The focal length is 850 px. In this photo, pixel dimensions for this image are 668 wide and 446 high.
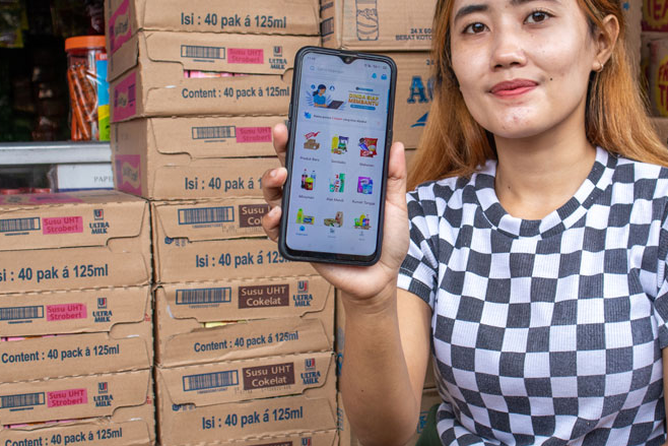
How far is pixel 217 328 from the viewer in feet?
5.80

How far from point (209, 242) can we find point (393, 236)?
0.84 meters

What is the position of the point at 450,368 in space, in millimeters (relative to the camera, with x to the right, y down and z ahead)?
(157, 195, 1134)

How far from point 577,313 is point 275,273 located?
2.76ft

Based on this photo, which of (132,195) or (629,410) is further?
(132,195)

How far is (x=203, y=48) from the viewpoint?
1742mm

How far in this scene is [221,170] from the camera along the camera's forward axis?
1.76 meters

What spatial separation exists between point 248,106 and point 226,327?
1.48ft

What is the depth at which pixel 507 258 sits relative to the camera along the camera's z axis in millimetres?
1129

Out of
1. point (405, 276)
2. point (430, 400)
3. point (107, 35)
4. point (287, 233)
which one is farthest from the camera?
point (107, 35)

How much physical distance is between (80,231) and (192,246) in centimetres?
21

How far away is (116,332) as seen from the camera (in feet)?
5.67

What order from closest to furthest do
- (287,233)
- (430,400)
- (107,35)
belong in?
1. (287,233)
2. (430,400)
3. (107,35)

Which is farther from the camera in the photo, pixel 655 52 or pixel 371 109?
pixel 655 52

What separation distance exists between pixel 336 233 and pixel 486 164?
43 centimetres

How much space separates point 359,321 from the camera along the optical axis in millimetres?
996

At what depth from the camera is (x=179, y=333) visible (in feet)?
5.76

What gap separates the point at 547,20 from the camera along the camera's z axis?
3.64ft

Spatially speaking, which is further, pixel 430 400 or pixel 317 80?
pixel 430 400

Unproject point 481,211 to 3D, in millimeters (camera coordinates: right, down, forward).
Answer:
(210, -16, 1193)

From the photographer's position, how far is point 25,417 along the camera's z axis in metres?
1.69

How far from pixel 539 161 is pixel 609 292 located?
0.73ft

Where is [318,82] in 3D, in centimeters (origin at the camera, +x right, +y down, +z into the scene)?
(-2, -16, 100)
